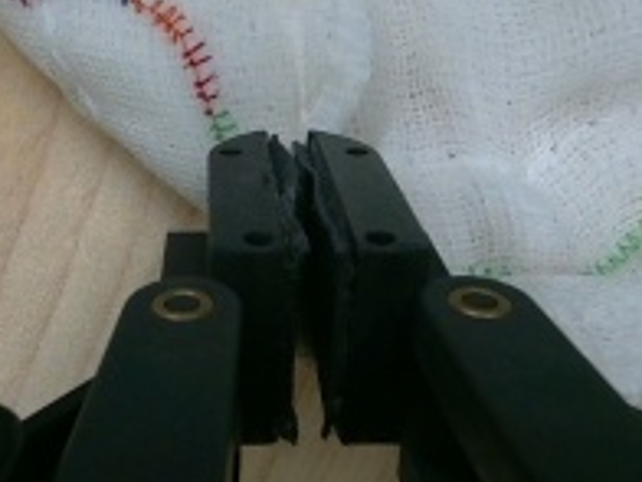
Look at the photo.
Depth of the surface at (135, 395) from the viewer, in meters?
0.059 meters

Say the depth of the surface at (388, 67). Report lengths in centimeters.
10.6 centimeters

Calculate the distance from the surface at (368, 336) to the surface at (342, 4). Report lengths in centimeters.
5.2 centimeters

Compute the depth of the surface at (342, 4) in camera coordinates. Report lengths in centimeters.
10.6 centimeters

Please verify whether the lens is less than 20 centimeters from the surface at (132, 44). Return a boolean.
true

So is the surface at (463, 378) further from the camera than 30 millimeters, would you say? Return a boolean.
true

